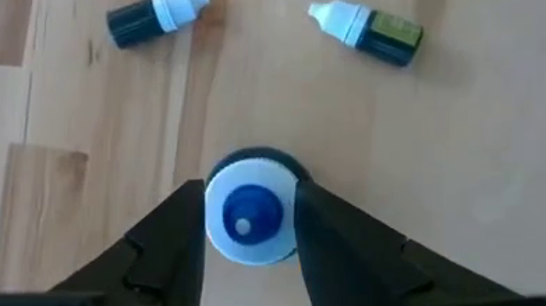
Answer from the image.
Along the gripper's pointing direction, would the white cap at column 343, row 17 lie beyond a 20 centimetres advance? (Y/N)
N
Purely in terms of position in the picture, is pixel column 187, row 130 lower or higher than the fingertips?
higher
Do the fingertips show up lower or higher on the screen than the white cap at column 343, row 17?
lower
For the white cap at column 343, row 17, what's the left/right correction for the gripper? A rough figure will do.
2 inches to the right
